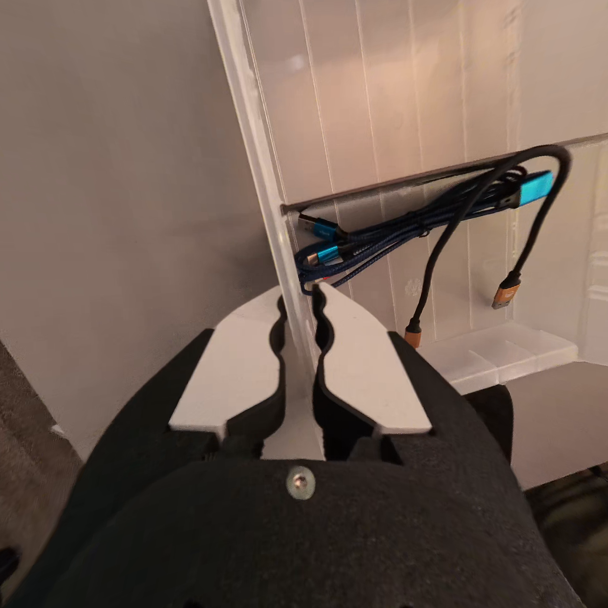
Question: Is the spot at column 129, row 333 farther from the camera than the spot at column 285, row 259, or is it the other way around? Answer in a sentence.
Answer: I'd go with the spot at column 129, row 333.

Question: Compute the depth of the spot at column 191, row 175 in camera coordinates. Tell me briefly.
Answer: Depth: 16.7 cm.

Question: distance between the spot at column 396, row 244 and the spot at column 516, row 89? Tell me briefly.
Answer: 14.2 cm

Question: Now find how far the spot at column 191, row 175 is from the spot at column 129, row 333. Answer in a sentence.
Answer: It comes to 12.1 cm.

